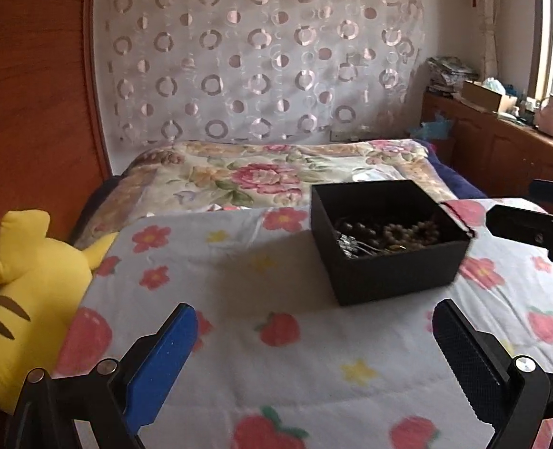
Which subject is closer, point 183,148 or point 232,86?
point 183,148

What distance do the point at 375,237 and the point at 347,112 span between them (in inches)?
76.13

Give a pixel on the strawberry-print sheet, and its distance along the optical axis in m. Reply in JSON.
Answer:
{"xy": [298, 374], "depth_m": 0.194}

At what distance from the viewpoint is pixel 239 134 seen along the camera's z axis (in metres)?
2.025

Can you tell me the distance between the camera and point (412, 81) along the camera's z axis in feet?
6.120

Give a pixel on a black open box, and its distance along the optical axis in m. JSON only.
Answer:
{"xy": [390, 265], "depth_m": 0.221}

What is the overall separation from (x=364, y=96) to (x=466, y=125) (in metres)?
0.759

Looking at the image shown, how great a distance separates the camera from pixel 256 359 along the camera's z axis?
0.206 meters

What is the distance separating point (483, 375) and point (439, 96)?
226.1 centimetres

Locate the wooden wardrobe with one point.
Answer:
(21, 65)

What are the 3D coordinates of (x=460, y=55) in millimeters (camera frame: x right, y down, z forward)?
(1446, -1395, 1731)

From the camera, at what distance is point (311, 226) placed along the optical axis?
33.2 cm

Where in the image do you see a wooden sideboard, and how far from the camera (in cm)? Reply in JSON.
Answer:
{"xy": [520, 150], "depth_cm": 110.4}

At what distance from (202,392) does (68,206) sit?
0.933 metres

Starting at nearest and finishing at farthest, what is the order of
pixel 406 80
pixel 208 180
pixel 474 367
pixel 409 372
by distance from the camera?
pixel 474 367 → pixel 409 372 → pixel 208 180 → pixel 406 80

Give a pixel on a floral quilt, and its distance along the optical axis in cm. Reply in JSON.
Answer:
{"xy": [269, 177], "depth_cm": 110.9}

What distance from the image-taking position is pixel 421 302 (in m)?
0.239

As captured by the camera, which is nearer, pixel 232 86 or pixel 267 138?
pixel 232 86

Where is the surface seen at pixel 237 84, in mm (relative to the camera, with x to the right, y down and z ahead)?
(-291, -947, 1825)

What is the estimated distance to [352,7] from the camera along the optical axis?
1.551 m

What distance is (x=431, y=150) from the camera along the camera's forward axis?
131.8cm

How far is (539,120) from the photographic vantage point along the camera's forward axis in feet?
3.567

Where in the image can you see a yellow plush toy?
(21, 303)
